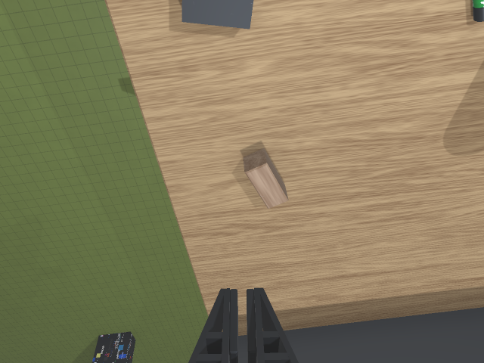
(1) Does reaching the block at (218, 12) mean moving the hand left or right?
Solution: Left.
(2) Quick one: fingertip distance to the block at (265, 178)? A rough figure will do.
Solution: ~26 cm.
(3) Gripper pointing at point (280, 48) with under 2 cm of offset from its axis? True or false?
Solution: False.
